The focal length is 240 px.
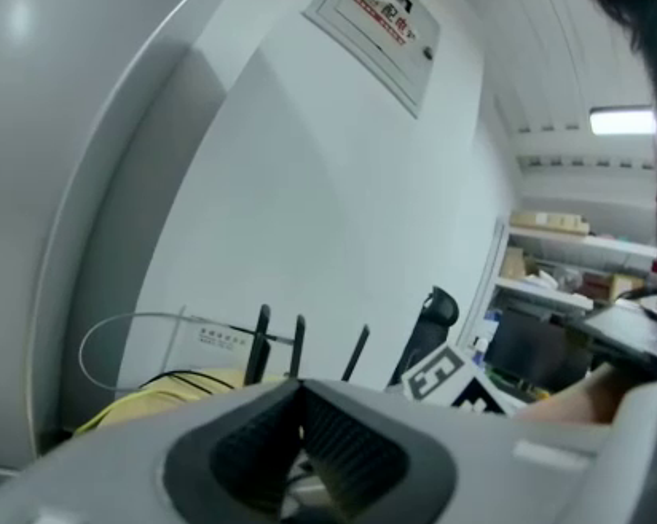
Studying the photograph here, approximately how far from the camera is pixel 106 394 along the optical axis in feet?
1.429

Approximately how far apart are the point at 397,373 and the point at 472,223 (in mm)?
1051

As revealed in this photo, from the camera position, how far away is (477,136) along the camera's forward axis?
1.369 m

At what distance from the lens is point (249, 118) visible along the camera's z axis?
0.431 m

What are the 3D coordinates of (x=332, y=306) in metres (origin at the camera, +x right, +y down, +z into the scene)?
(0.012, 0.119, 0.639)

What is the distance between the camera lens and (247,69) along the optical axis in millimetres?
405

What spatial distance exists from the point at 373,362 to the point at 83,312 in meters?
0.879

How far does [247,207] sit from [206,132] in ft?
0.563

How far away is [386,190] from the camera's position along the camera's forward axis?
67.2 centimetres

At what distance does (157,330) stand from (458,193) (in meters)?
1.068

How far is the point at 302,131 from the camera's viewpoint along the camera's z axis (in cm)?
49.9

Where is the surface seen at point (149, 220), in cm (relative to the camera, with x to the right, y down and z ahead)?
(-42.9, -10.3, 47.7)

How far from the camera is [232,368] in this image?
47.1cm

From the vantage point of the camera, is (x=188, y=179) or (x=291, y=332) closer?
(x=188, y=179)

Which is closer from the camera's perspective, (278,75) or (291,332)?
(278,75)

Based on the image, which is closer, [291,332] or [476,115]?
[291,332]

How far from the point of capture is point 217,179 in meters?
0.421
